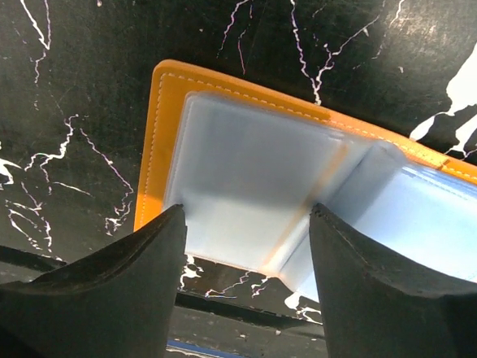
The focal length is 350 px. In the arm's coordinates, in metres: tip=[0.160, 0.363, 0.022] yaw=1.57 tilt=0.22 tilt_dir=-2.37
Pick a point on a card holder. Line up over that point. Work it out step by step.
Card holder: pixel (253, 156)
Going straight down, the gripper lands at: (246, 211)
Gap right in the picture ≈ 0.003 m
Gap up in the picture ≈ 0.031 m
Picture right, in the arm's axes = (cos(yaw), sin(yaw)) = (cos(1.57), sin(1.57)) = (0.001, 1.000)
Picture up, in the arm's axes = (-sin(yaw), cos(yaw)) = (-1.000, 0.001)
Move = gap right · picture right + gap up · picture up = 0.003 · (0.001, 1.000) + 0.031 · (-1.000, 0.001) = (-0.031, 0.003) m
New position = tip + move = (0.160, 0.363) + (-0.031, 0.003) = (0.129, 0.366) m
Distance to move = √((-0.031)² + 0.003²) = 0.031 m
Already lined up (within 0.02 m)? 0.031 ≥ 0.02, so no
